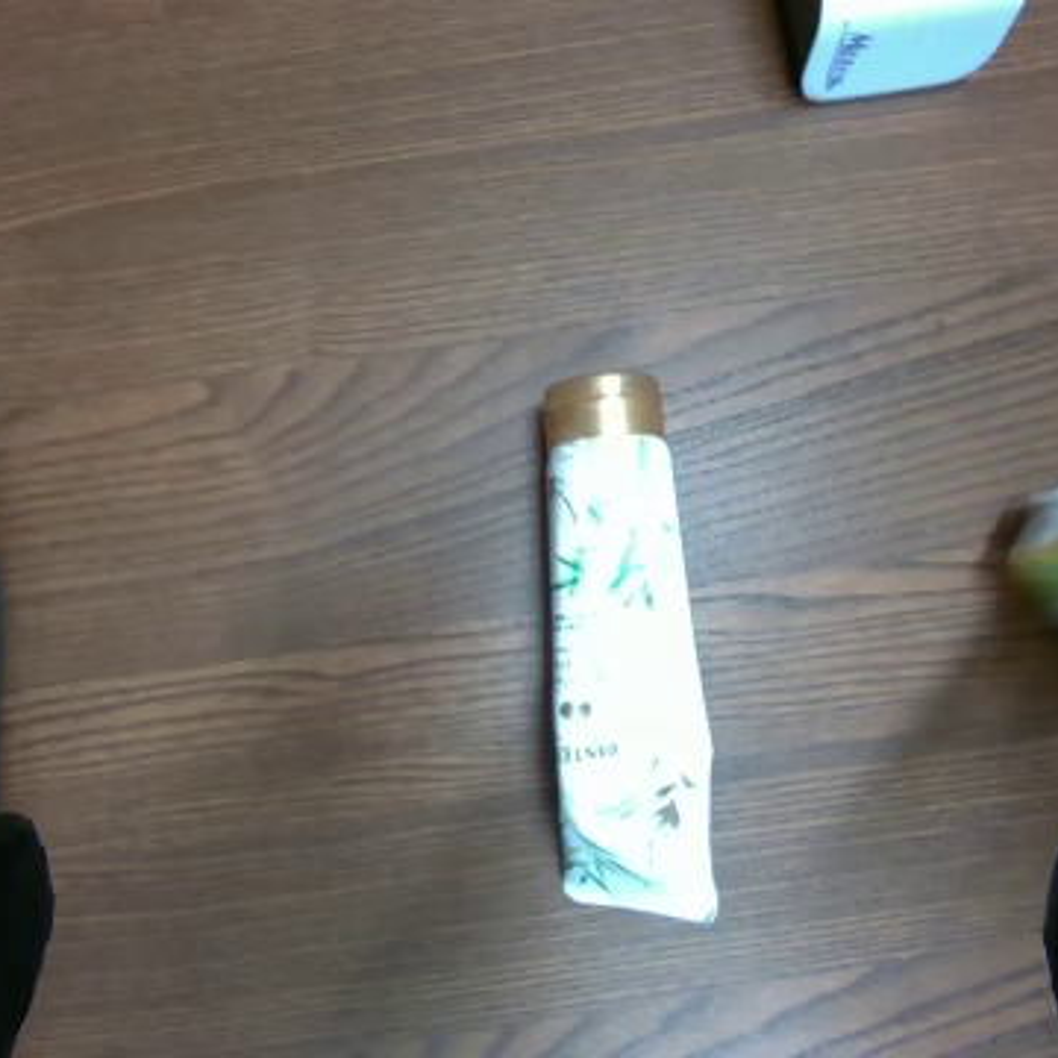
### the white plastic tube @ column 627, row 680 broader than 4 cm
yes

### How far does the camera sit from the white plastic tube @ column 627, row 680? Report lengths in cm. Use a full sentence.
From the lens, the white plastic tube @ column 627, row 680 is about 35.6 cm away.

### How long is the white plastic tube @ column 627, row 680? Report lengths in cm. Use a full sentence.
Judging from the image, the white plastic tube @ column 627, row 680 is about 20.2 cm long.

